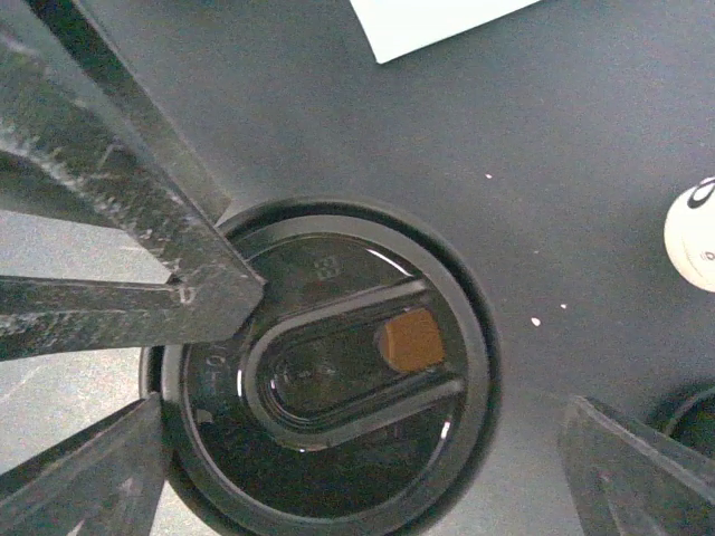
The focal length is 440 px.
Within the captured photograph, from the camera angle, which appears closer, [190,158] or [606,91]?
[190,158]

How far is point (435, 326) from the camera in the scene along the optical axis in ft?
0.37

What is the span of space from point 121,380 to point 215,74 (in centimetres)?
16.0

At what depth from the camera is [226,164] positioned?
22.1 cm

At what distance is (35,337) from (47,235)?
0.17 metres

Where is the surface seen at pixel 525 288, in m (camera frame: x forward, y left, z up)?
(0.227, -0.090, -0.010)

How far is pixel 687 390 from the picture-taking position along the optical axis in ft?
0.75

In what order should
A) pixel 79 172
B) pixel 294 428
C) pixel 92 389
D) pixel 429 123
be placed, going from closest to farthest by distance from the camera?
pixel 79 172
pixel 294 428
pixel 92 389
pixel 429 123

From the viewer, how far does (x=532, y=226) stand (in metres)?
0.23

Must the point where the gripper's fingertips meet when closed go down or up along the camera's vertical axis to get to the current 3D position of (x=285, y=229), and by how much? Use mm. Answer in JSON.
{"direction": "up", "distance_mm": 43}

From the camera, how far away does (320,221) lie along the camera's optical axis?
0.11 metres

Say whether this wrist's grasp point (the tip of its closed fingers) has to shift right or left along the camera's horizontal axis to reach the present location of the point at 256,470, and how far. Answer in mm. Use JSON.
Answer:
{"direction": "left", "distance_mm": 26}

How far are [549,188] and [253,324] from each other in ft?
0.62

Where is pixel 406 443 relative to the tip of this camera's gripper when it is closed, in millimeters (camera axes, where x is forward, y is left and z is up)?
(14, -11, -11)

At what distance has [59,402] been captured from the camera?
204 mm

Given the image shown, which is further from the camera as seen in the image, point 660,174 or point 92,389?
point 660,174

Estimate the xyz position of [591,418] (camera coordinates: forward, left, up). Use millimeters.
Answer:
(82, -45, -28)

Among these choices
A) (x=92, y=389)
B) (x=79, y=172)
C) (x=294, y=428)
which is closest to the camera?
(x=79, y=172)

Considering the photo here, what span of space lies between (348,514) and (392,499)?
0.01m

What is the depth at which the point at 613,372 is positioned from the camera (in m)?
0.23

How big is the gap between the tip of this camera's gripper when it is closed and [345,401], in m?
0.02

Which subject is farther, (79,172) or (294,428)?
(294,428)

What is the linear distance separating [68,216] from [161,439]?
2.54 inches

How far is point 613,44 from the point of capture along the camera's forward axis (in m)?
0.24

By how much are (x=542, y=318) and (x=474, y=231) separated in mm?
58

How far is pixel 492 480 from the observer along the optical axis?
8.53 inches

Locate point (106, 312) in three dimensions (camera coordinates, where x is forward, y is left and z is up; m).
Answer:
(0.077, 0.044, -0.008)
